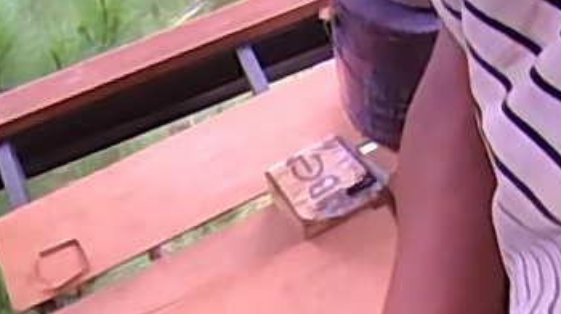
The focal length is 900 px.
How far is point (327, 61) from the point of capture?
182.6cm

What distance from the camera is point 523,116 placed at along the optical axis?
11.07 inches

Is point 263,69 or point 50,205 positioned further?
point 263,69

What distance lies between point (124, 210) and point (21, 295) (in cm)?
22.0

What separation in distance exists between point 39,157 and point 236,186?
0.469 meters

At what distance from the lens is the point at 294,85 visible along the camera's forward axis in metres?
1.746

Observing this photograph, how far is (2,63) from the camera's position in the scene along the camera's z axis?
226.3 centimetres

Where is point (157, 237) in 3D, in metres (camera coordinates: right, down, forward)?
(-0.212, 0.140, 1.565)

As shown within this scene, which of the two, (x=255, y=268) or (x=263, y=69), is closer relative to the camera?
(x=255, y=268)

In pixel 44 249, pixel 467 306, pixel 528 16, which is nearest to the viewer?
pixel 528 16

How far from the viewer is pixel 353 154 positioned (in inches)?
58.70

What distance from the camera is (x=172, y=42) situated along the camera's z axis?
1.694 metres

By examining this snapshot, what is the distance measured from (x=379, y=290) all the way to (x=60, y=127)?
0.719 metres

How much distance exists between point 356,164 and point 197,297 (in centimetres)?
34.3

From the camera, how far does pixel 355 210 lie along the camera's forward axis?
4.905ft

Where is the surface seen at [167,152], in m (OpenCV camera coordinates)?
(-0.200, -0.007, 1.605)

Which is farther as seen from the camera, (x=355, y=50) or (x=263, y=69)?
(x=263, y=69)

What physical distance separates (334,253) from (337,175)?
13.5 centimetres

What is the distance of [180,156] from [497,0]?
4.393 ft

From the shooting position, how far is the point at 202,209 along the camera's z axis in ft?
5.186

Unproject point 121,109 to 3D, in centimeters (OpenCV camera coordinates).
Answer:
(-31.5, -9.3, 179.9)

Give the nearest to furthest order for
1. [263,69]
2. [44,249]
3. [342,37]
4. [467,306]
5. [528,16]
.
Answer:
1. [528,16]
2. [467,306]
3. [342,37]
4. [44,249]
5. [263,69]

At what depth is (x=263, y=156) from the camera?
161.4 centimetres
